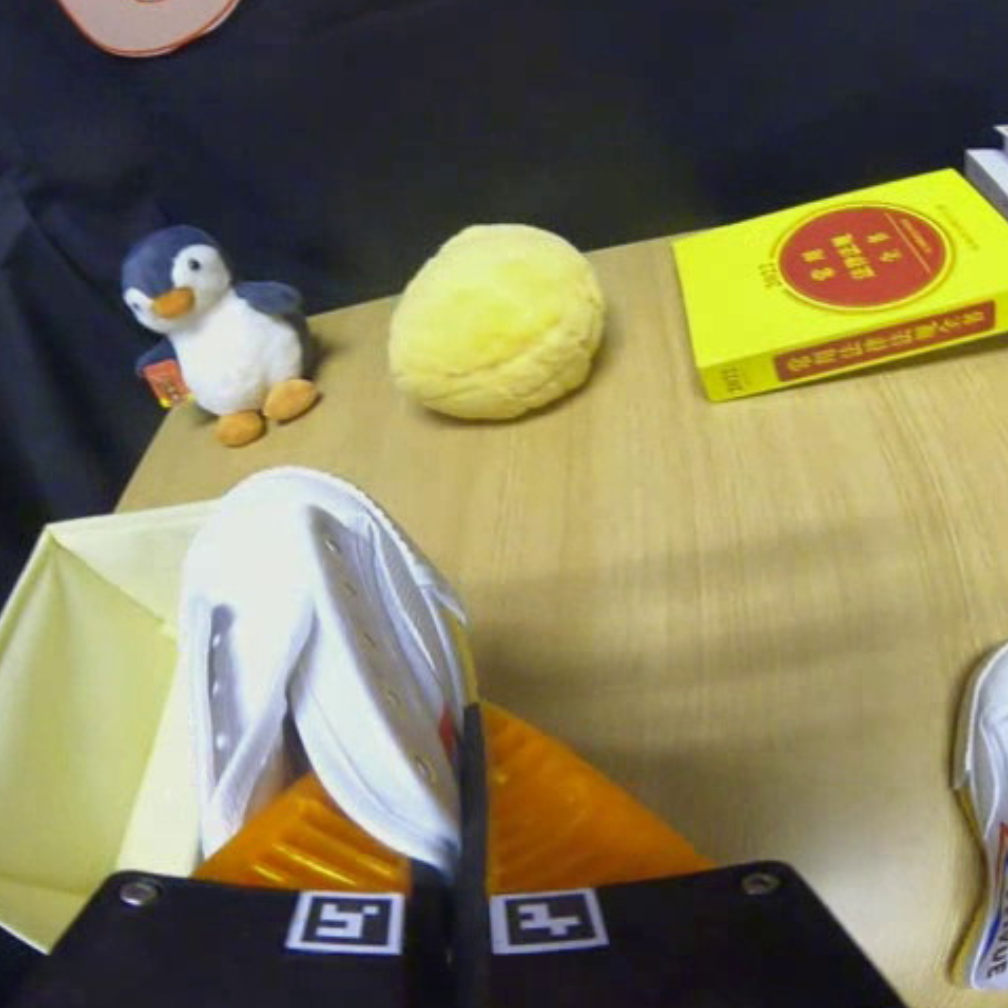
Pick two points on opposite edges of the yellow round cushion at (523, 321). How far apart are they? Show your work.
Physical span ≈ 15.1 cm
Edge pixels: (391, 321), (602, 321)
Span in the image = 602 − 391 = 211 px
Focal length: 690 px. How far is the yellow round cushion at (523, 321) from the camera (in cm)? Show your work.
Distance = focal length × physical span / span in the image = 690 × 15.1 / 211 = 49.4 cm
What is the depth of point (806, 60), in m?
0.48
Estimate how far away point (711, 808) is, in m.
0.27
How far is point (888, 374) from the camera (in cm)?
39.9
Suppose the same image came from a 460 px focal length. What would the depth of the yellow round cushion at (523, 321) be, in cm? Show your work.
Distance = focal length × physical span / span in the image = 460 × 15.1 / 211 = 32.9 cm
